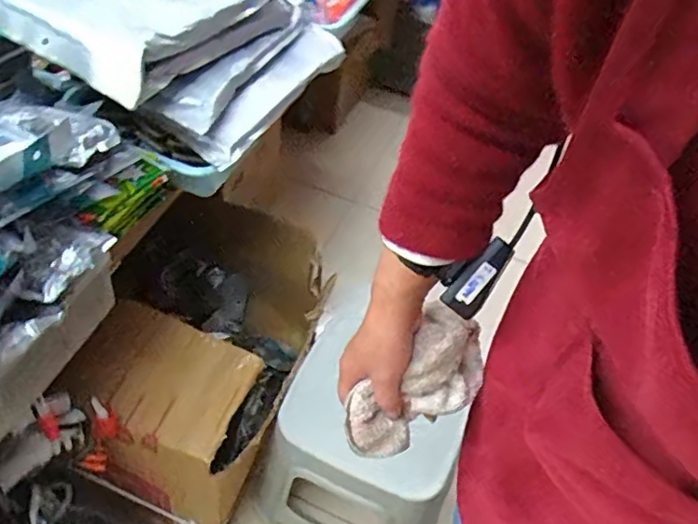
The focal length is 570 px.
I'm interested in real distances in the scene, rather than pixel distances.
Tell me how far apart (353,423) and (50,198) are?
1.310 feet

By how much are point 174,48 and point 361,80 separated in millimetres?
1030

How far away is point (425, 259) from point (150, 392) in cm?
51.8

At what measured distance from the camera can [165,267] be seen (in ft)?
3.912

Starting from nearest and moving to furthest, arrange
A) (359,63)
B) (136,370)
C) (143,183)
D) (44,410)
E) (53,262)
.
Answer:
(53,262), (44,410), (143,183), (136,370), (359,63)

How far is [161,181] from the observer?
759mm

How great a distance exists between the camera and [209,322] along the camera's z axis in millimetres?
1218

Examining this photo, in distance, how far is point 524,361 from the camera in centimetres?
45.9

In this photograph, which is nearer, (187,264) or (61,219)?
(61,219)

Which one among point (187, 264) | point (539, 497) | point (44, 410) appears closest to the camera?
point (539, 497)

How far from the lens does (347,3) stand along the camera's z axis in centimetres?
114.8

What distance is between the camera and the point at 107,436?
76.6cm

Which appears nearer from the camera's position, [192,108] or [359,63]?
[192,108]

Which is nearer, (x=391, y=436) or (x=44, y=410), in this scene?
(x=391, y=436)

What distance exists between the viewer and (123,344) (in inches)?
33.08

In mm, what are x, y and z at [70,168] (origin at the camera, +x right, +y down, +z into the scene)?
(-322, -108, 642)

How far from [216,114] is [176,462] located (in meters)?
0.497

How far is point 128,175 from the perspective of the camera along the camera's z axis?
72.3 centimetres

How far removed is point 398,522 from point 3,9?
881mm

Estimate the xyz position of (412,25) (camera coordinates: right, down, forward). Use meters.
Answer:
(0.193, -0.730, 1.837)

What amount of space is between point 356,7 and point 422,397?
2.847ft

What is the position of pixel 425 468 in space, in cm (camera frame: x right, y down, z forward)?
(10.5, 28.9, 80.1)

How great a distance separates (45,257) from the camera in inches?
23.95
